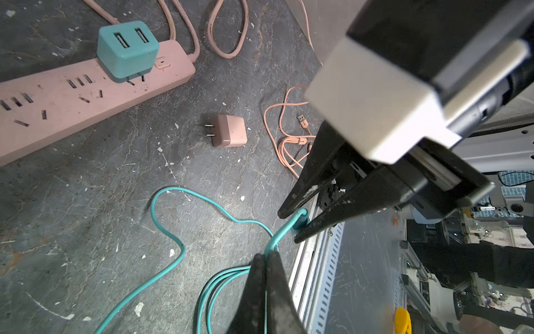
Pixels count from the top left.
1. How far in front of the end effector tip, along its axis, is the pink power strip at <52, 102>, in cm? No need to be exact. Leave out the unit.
9
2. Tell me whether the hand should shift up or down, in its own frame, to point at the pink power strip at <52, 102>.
up
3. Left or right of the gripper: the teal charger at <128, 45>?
left
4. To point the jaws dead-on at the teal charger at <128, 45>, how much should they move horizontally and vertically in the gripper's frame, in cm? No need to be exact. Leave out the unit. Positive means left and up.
(+12, +10)
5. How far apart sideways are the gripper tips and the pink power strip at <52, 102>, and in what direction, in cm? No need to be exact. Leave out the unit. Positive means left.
+17
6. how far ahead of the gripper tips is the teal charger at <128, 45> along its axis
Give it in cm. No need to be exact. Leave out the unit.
12
